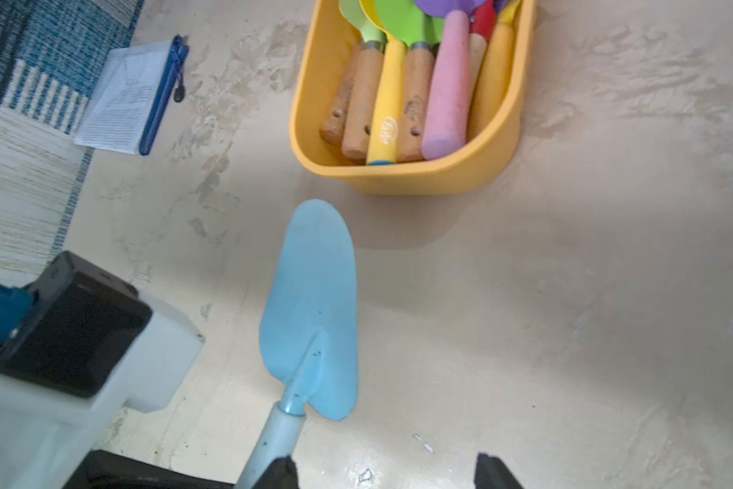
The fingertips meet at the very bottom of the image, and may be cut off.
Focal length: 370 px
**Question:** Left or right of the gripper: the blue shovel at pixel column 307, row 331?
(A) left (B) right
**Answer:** A

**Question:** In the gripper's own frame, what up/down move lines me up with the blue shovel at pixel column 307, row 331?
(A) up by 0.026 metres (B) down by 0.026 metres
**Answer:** B

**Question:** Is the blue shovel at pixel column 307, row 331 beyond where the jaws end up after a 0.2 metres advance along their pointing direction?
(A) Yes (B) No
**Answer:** B

